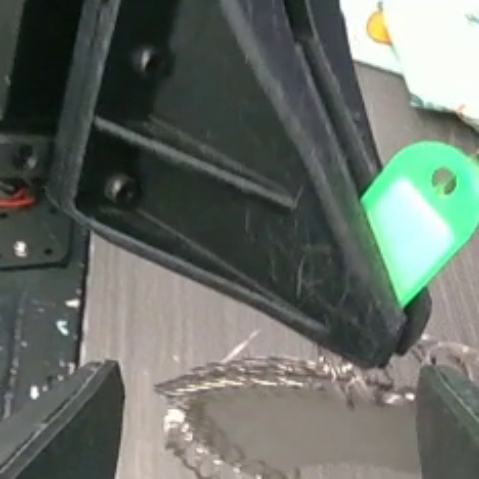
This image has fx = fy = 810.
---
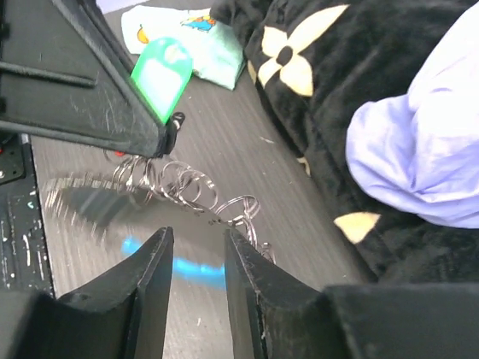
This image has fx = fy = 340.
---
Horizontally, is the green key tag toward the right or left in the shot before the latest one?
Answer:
right
